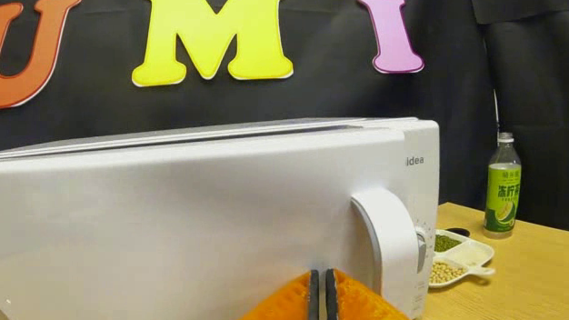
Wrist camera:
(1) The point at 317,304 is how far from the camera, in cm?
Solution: 11.0 centimeters.
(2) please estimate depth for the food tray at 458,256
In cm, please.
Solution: 35.4 centimeters.
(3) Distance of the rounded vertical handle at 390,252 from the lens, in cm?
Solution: 13.0 centimeters.
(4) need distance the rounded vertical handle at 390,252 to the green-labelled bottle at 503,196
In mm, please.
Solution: 385 millimeters.
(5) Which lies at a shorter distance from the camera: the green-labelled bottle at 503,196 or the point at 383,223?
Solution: The point at 383,223.
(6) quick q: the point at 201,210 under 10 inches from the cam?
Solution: Yes.
